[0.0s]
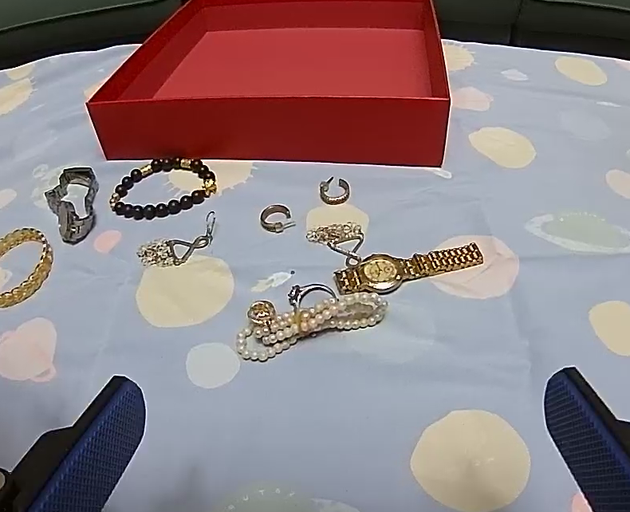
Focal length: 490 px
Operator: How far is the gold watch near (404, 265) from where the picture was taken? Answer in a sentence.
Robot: The distance from the camera to the gold watch near (404, 265) is 24.9 cm.
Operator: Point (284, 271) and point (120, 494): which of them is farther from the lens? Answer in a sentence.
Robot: Ranking point (284, 271) and point (120, 494) by depth, the farther comes out as point (284, 271).
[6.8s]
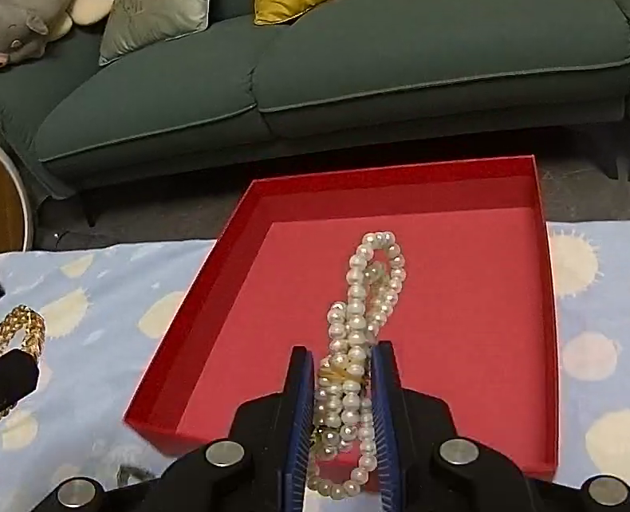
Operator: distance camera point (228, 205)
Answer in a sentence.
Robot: Looking through the camera, point (228, 205) is about 127.6 cm away.
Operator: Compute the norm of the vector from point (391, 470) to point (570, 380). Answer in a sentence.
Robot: A straight line from point (391, 470) to point (570, 380) would be 22.4 cm long.
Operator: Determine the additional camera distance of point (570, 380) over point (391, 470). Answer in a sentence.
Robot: From the viewpoint, point (570, 380) is farther than point (391, 470) by approximately 17.5 cm.
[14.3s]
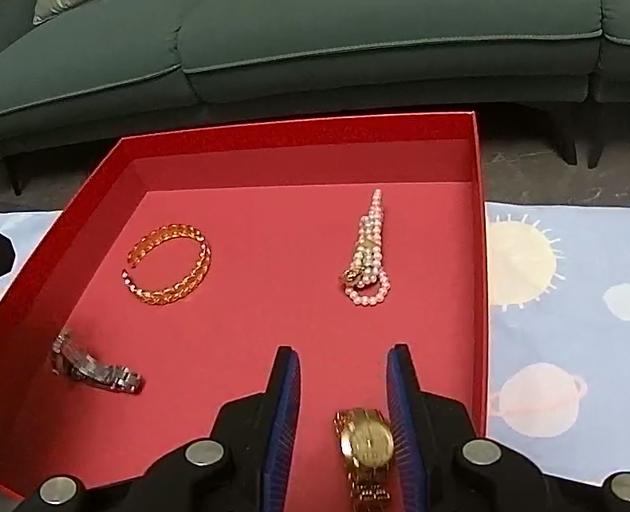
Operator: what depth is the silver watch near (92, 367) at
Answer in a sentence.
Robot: By my estimate, the silver watch near (92, 367) is 22.7 cm from the camera.
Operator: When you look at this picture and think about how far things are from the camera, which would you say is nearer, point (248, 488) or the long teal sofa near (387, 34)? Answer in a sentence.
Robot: Of point (248, 488) and the long teal sofa near (387, 34), the camera is closer to point (248, 488).
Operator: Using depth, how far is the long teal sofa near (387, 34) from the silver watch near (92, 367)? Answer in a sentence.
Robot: Measured in 3D, the distance from the long teal sofa near (387, 34) to the silver watch near (92, 367) is 63.2 cm.
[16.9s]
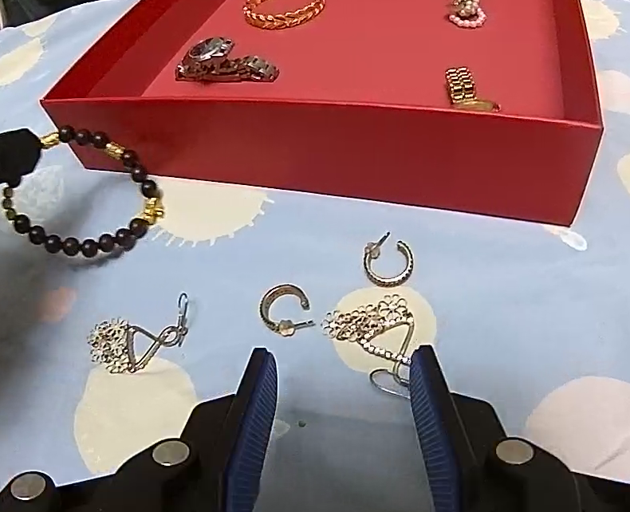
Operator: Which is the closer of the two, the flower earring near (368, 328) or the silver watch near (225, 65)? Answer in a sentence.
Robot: In this photo, of the flower earring near (368, 328) and the silver watch near (225, 65), the one closer to the camera is the flower earring.
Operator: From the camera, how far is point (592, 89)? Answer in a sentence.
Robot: Point (592, 89) appears at a camera distance of 13.9 cm.
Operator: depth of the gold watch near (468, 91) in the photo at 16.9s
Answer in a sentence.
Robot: The gold watch near (468, 91) in the photo at 16.9s lies at roughly 20.8 cm from the camera.
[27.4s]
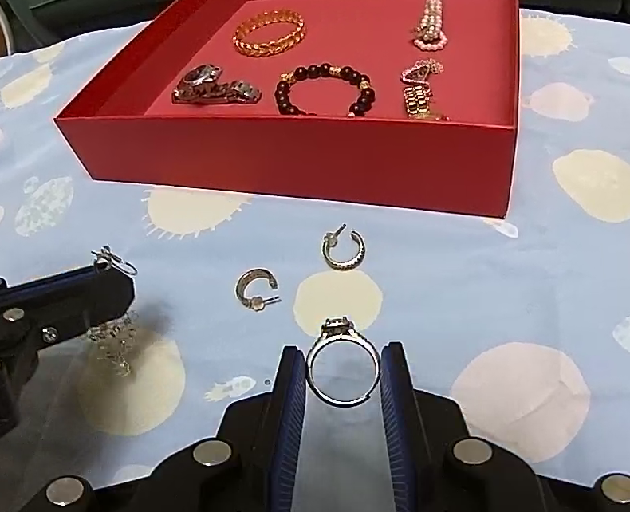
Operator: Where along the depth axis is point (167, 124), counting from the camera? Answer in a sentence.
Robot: The camera's distance to point (167, 124) comes out to 21.7 cm.
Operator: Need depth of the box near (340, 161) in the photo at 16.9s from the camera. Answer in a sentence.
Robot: The box near (340, 161) in the photo at 16.9s lies at roughly 17.7 cm from the camera.
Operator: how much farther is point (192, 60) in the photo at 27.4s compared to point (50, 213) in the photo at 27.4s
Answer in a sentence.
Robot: From the viewpoint, point (192, 60) in the photo at 27.4s is farther than point (50, 213) in the photo at 27.4s by approximately 7.5 cm.
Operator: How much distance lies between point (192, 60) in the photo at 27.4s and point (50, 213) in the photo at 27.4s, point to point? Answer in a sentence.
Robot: The direct distance between point (192, 60) in the photo at 27.4s and point (50, 213) in the photo at 27.4s works out to 16.1 cm.
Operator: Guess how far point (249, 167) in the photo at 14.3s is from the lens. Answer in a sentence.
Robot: Along the camera's viewing axis, point (249, 167) in the photo at 14.3s is 31.5 cm out.
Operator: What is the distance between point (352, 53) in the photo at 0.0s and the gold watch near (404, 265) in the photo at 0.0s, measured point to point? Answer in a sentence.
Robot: From point (352, 53) in the photo at 0.0s to the gold watch near (404, 265) in the photo at 0.0s it is 25.8 cm.
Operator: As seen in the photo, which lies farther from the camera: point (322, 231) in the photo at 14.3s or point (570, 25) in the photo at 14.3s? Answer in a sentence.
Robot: Between point (322, 231) in the photo at 14.3s and point (570, 25) in the photo at 14.3s, the more distant from the lens is point (570, 25) in the photo at 14.3s.
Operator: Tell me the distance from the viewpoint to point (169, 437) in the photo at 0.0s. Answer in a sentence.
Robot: The distance between the lens and point (169, 437) in the photo at 0.0s is 19.4 cm.
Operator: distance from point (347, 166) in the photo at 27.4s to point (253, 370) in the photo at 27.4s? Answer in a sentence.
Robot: The 3D distance between point (347, 166) in the photo at 27.4s and point (253, 370) in the photo at 27.4s comes to 9.2 cm.
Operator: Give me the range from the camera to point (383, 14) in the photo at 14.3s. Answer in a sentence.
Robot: From where the picture was taken, point (383, 14) in the photo at 14.3s is about 67.0 cm away.
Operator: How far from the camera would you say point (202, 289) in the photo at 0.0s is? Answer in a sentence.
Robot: The distance between the lens and point (202, 289) in the photo at 0.0s is 25.0 cm.
